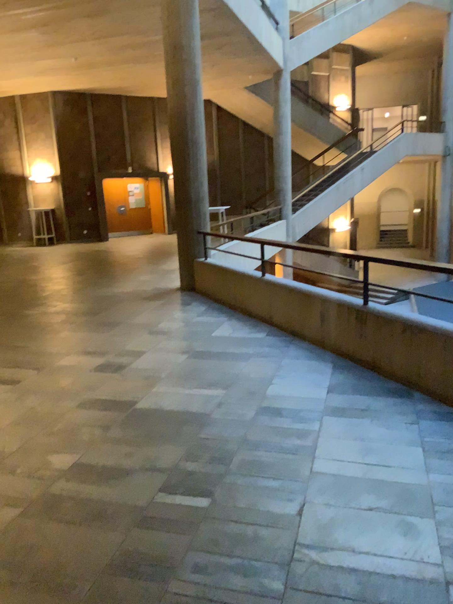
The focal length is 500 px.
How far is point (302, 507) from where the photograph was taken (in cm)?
244

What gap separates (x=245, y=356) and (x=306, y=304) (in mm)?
835

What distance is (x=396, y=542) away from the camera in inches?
85.4

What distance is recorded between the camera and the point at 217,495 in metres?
2.57

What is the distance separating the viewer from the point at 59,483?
2.73 metres

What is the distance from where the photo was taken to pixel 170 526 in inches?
92.4

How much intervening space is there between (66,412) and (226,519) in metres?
1.71

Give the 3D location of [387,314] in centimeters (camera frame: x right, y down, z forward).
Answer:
(129, 15, 400)

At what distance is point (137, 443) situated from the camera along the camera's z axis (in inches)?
124

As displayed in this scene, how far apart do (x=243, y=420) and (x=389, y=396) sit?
3.64ft

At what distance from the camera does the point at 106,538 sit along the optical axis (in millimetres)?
2285

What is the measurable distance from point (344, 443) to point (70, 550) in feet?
5.33

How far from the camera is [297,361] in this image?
4504 mm

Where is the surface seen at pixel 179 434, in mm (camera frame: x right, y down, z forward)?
(-299, 898, 3244)

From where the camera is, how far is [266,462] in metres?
2.86

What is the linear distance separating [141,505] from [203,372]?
73.7 inches

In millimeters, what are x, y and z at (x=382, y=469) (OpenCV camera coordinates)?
(851, 945, 2721)

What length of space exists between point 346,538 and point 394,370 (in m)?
1.95
